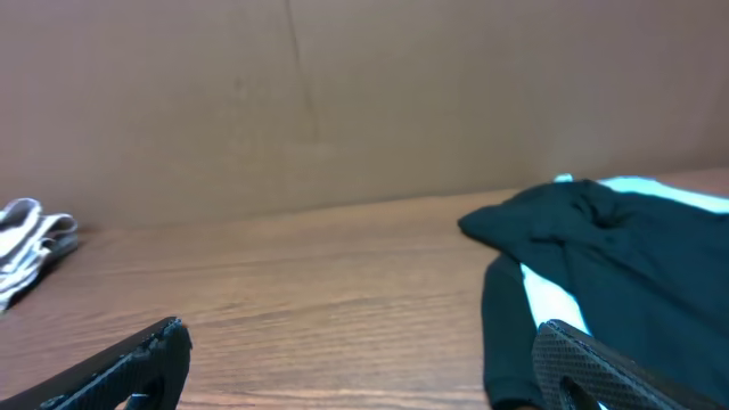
Question: Compute the distance between the fingertips and the black garment at pixel <631, 248>. (Unit: metres) Leave out the unit.
Answer: 0.390

